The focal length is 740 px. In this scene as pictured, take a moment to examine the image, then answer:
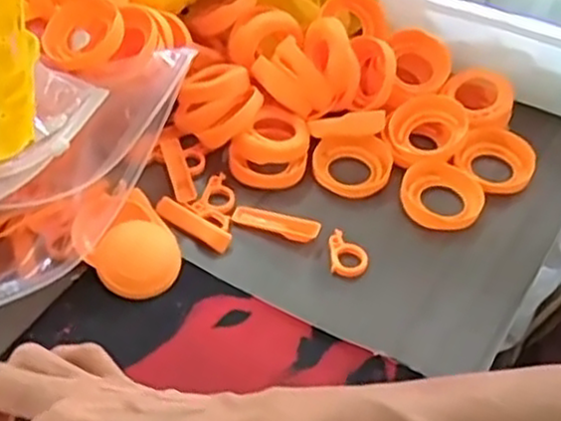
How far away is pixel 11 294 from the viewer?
0.432 metres

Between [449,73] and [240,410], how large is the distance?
1.270ft

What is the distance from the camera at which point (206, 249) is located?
0.502 metres

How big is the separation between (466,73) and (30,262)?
36.4cm

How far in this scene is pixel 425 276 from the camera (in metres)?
0.500

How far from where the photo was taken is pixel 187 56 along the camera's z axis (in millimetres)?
523

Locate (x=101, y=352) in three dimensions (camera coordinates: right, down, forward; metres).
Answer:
(-0.090, 0.072, 0.367)

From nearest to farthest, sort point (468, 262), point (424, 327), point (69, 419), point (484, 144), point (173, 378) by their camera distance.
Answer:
point (69, 419) < point (173, 378) < point (424, 327) < point (468, 262) < point (484, 144)

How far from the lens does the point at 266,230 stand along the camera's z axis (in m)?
0.513

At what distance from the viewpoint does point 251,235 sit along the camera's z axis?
1.683ft

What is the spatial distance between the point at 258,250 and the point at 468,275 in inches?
5.67

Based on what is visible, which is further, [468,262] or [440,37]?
[440,37]

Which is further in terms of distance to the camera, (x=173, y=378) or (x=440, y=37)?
(x=440, y=37)

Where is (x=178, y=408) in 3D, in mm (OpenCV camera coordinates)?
(-44, 85, 314)

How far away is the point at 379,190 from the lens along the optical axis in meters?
0.540

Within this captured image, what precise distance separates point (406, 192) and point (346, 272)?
80mm

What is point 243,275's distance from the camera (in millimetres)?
486

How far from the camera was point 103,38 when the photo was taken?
526 mm

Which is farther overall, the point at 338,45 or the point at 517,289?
the point at 338,45

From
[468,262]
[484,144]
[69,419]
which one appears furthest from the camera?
[484,144]

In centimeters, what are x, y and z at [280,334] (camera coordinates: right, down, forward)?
(0.0, 7.7, 45.4)

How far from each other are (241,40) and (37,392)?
341 millimetres

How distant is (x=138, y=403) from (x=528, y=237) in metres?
0.333
